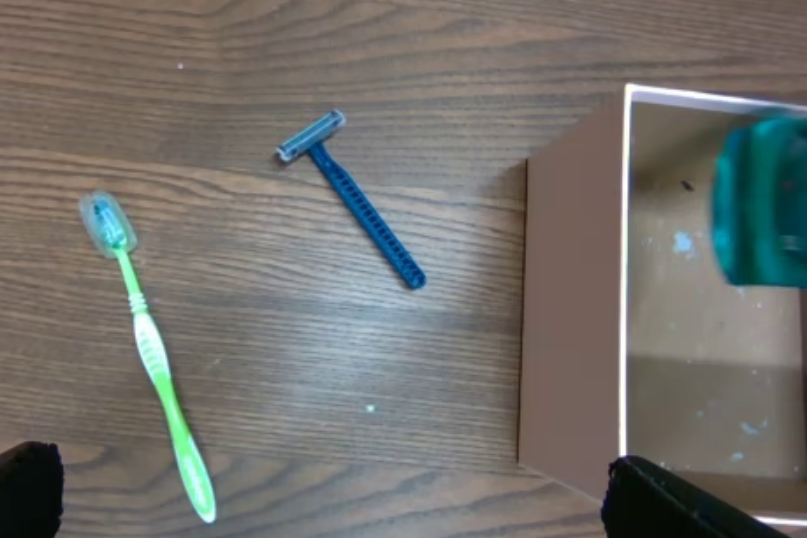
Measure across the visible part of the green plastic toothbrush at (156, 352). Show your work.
Real span ≈ 18.0 cm
Opposite edges: (96, 191), (215, 507)
Apparent span = √((215 − 96)² + (507 − 191)²) = 338 px
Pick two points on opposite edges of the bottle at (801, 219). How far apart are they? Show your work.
Real span ≈ 6.5 cm
Opposite edges: (801, 120), (801, 285)
Apparent span = 285 − 120 = 165 px
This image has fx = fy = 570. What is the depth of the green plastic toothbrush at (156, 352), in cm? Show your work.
Depth = focal length × real span / apparent span = 570 × 18.0 / 338 = 30.4 cm
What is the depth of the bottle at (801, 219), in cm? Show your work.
Depth = focal length × real span / apparent span = 570 × 6.5 / 165 = 22.5 cm
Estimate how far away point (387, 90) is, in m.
0.352
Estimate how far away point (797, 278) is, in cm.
22.5
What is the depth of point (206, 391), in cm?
31.7
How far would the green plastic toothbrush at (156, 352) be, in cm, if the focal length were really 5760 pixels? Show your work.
Depth = focal length × real span / apparent span = 5760 × 18.0 / 338 = 306.7 cm
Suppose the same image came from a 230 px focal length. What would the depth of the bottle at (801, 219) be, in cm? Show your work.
Depth = focal length × real span / apparent span = 230 × 6.5 / 165 = 9.1 cm
